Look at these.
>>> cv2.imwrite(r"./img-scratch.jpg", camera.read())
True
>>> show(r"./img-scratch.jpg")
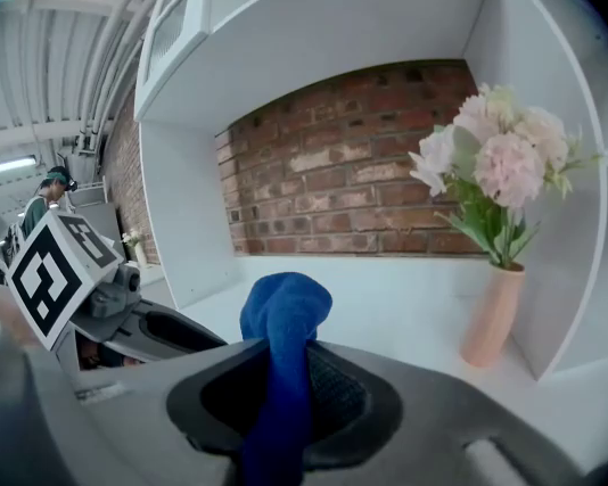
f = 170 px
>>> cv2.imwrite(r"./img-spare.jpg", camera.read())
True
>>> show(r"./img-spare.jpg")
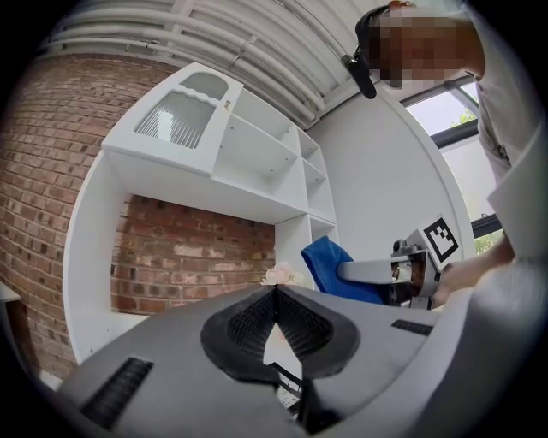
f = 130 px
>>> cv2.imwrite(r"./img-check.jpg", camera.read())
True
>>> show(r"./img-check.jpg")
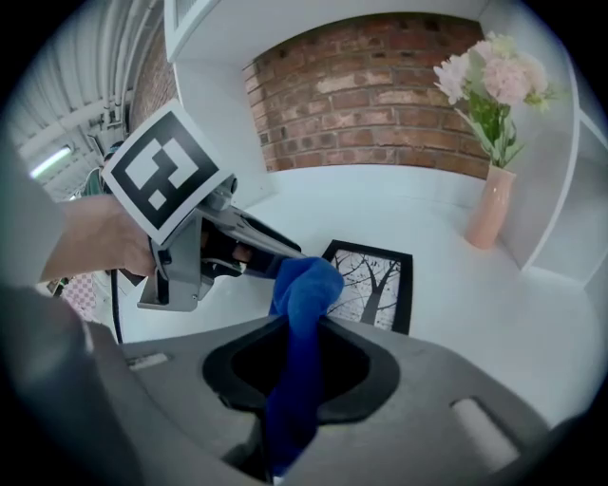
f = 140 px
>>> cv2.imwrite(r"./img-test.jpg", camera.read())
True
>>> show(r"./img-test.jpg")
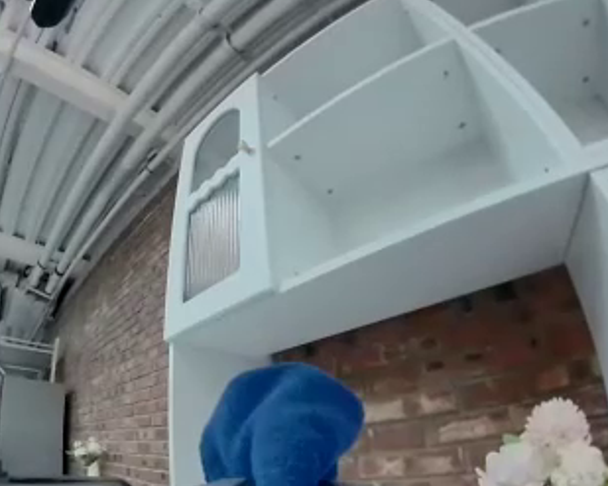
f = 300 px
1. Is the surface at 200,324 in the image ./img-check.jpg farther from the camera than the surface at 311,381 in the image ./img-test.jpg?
Yes
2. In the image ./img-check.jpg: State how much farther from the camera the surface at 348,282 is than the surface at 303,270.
Roughly 1.2 inches
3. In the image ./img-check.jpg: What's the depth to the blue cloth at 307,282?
Roughly 4.5 inches
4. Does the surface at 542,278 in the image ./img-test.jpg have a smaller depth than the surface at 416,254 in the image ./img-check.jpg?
No
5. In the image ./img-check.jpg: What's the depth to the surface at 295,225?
Roughly 11.7 inches
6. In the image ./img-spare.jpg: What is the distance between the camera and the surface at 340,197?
Roughly 41.5 inches
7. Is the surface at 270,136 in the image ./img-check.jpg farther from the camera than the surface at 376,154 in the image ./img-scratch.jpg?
Yes
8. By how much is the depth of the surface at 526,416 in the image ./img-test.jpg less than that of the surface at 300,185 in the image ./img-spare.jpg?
8.5 inches
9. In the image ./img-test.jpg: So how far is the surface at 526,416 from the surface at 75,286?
Roughly 136.3 inches
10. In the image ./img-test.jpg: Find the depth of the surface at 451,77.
Roughly 19.9 inches
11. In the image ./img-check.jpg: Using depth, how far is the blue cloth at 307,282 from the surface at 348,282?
Roughly 2.5 inches
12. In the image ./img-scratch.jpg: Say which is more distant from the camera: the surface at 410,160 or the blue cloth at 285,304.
The surface at 410,160
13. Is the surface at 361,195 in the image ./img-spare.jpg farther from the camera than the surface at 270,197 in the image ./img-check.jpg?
Yes
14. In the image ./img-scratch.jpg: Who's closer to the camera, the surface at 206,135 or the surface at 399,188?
The surface at 399,188
